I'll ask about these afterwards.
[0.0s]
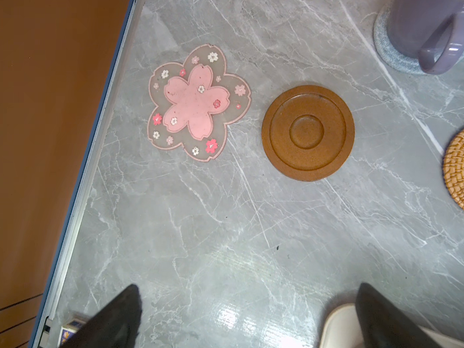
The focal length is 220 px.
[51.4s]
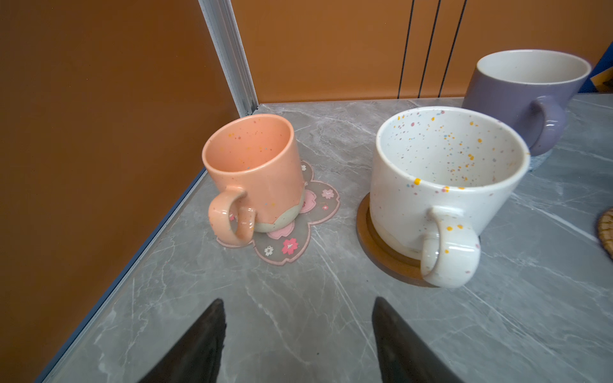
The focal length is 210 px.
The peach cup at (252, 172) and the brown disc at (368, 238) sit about 12.6 cm from each other.
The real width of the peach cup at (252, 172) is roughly 7.9 cm.
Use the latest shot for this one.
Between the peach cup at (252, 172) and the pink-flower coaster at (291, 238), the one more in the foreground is the peach cup.
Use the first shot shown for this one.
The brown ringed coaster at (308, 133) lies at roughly 27.1 cm from the camera.
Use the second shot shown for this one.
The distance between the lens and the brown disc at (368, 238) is 21.1 cm.
